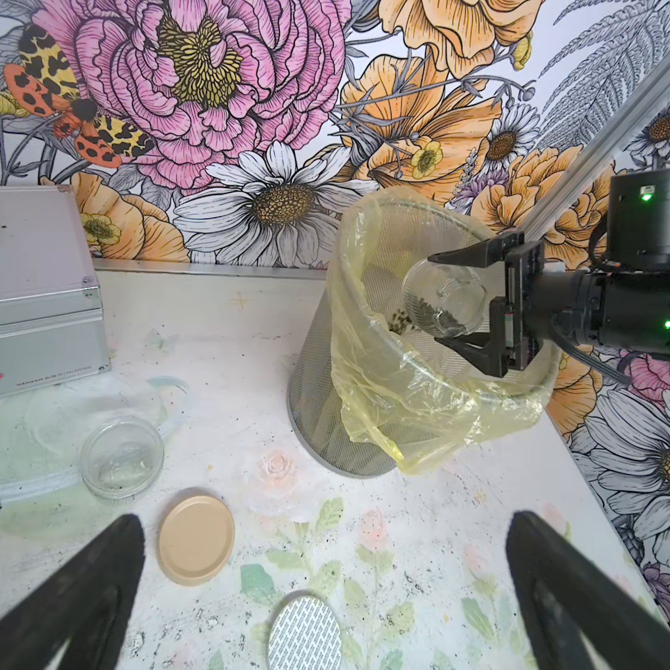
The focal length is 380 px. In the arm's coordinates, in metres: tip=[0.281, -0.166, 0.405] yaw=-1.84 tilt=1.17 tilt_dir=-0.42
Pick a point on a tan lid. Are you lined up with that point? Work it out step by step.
Tan lid: pixel (195, 542)
Going straight down, the gripper lands at: (201, 618)
Gap right in the image ≈ -0.019 m
Gap up in the image ≈ 0.062 m
Image right, in the arm's axes = (cos(yaw), sin(yaw)) = (cos(-1.84), sin(-1.84)) = (-0.266, -0.964)
Image up, in the arm's axes = (-sin(yaw), cos(yaw)) = (0.964, -0.266)
Move = gap right * image right + gap up * image up = -0.019 * (-0.266, -0.964) + 0.062 * (0.964, -0.266) = (0.065, 0.002) m
Target = tip + move = (0.281, -0.166) + (0.065, 0.002) = (0.346, -0.164) m
Distance to move = sqrt(0.065^2 + 0.002^2) = 0.065 m
Lined up (within 0.02 m)? 0.065 >= 0.02, so no
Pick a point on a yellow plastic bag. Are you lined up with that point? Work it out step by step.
Yellow plastic bag: pixel (422, 406)
Going straight down, the gripper lands at: (201, 618)
Gap right in the image ≈ 0.137 m
Gap up in the image ≈ 0.130 m
Image right, in the arm's axes = (cos(yaw), sin(yaw)) = (cos(-1.84), sin(-1.84)) = (-0.266, -0.964)
Image up, in the arm's axes = (-sin(yaw), cos(yaw)) = (0.964, -0.266)
Move = gap right * image right + gap up * image up = 0.137 * (-0.266, -0.964) + 0.130 * (0.964, -0.266) = (0.089, -0.167) m
Target = tip + move = (0.281, -0.166) + (0.089, -0.167) = (0.370, -0.333) m
Distance to move = sqrt(0.089^2 + (-0.167)^2) = 0.189 m
Lined up (within 0.02 m)? 0.189 >= 0.02, so no
